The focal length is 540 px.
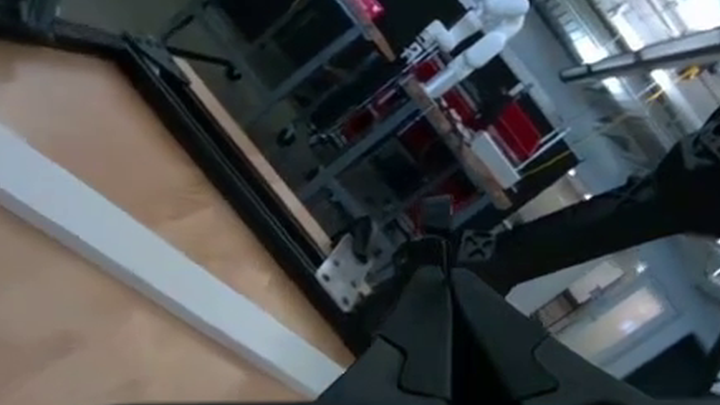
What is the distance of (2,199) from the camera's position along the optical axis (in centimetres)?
29.0

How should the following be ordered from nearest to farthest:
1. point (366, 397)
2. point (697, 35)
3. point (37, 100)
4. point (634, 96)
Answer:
1. point (366, 397)
2. point (37, 100)
3. point (697, 35)
4. point (634, 96)

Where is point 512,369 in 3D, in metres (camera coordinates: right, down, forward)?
(0.019, 0.021, 0.065)

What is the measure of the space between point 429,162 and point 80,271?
3.125m

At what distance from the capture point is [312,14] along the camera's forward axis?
10.942ft

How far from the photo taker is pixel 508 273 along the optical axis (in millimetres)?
470

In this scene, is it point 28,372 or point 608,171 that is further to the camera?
point 608,171

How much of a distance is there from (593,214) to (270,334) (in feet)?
0.895

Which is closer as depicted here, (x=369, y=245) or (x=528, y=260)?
(x=528, y=260)

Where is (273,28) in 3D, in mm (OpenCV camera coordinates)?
(-523, -1071, 3339)

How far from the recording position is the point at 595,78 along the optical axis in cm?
398.6

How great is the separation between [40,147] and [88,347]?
0.144m

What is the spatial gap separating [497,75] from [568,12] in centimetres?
104.0

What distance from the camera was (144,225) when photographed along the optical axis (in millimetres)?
384

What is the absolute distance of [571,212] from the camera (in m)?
0.445

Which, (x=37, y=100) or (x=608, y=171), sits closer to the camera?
(x=37, y=100)

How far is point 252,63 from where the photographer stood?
3280mm

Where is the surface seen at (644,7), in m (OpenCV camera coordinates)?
(1.949, -1.338, 3.498)

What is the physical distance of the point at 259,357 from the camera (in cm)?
38.0

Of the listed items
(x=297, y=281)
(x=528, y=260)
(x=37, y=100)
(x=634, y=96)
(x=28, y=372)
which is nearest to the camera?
(x=28, y=372)

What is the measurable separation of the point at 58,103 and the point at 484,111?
130.28 inches

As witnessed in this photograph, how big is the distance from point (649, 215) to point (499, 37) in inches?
83.35

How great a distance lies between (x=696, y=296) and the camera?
4.050 metres
